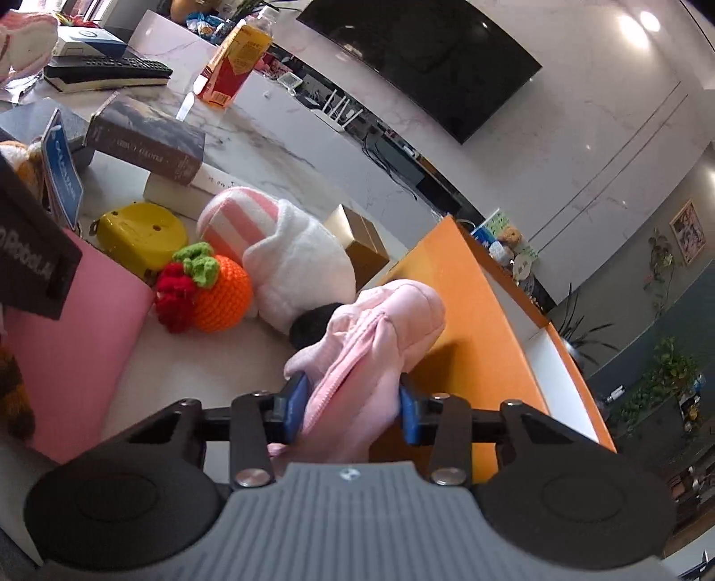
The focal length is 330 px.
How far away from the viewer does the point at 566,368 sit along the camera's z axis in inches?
13.26

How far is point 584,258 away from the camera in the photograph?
1.74 m

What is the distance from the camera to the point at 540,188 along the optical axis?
1645 millimetres

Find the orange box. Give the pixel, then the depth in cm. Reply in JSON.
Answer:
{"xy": [465, 313], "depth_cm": 21.1}

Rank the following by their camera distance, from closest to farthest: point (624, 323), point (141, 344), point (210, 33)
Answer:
1. point (141, 344)
2. point (210, 33)
3. point (624, 323)

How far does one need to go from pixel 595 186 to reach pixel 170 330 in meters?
2.19

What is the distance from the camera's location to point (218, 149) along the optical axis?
1.159 feet

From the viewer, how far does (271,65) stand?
1.62 m

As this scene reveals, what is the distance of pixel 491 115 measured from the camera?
1472 mm

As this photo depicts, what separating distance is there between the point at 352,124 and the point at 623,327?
91.48 inches

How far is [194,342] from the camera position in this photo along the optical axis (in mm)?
178

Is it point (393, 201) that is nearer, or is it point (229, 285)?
point (229, 285)

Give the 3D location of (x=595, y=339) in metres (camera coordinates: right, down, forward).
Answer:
(1.727, 0.298, 1.915)

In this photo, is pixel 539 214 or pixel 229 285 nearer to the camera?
pixel 229 285

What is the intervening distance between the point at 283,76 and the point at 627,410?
3.49 meters

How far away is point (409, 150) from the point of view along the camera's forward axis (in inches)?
69.14

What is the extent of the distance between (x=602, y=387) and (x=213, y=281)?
2.88 metres

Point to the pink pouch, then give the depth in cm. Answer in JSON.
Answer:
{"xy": [371, 340], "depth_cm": 12.1}

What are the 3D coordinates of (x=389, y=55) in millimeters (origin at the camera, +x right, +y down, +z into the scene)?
(194, -1305, 1447)
